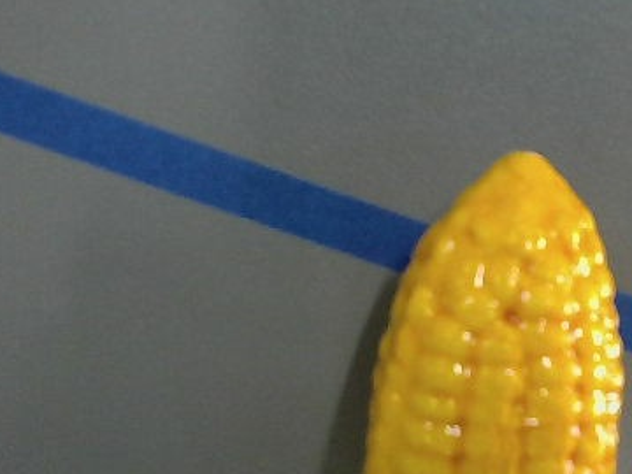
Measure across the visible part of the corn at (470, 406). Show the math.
Physical size ≈ 3.6 cm
Endpoints: (372, 398), (617, 419)
Apparent size = sqrt((617 - 372)^2 + (419 - 398)^2) = 246 px
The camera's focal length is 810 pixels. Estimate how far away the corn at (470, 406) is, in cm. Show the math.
Distance = focal length * physical size / apparent size = 810 * 3.6 / 246 = 11.9 cm
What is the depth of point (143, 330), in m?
0.144
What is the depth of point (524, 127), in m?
0.141
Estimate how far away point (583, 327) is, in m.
0.116
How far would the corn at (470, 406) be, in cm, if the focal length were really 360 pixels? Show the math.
Distance = focal length * physical size / apparent size = 360 * 3.6 / 246 = 5.3 cm
